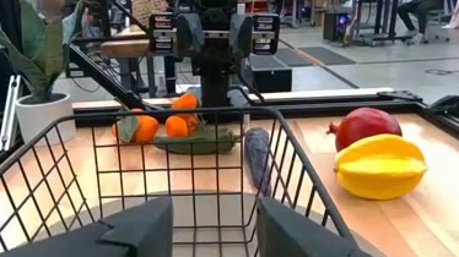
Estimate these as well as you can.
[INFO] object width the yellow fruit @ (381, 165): 0.09 m
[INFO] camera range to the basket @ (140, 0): 2.05 m
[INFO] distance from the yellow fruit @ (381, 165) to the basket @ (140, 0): 1.84 m
